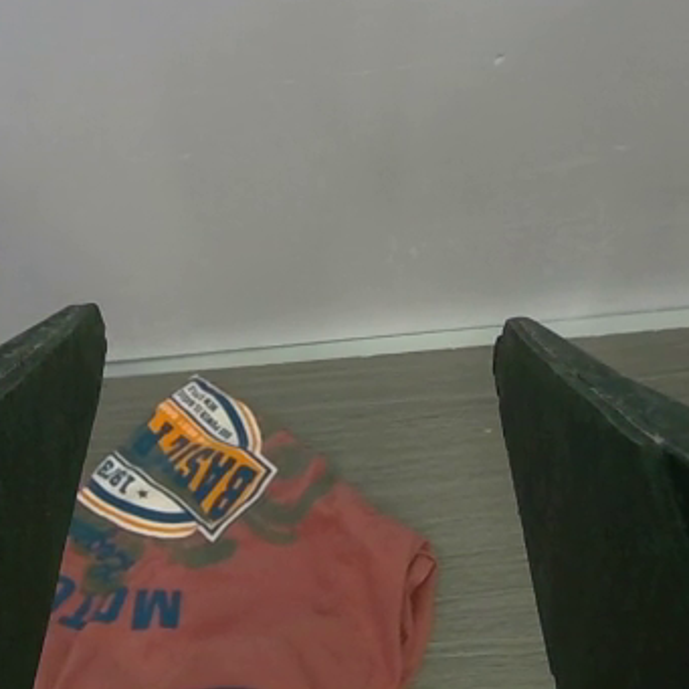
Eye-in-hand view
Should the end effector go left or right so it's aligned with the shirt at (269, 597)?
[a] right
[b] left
[b] left
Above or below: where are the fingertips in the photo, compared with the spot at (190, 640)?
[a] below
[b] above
[b] above
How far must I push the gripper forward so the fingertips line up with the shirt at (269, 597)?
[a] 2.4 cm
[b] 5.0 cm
[b] 5.0 cm
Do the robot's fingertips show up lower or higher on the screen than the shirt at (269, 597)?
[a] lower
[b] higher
[b] higher
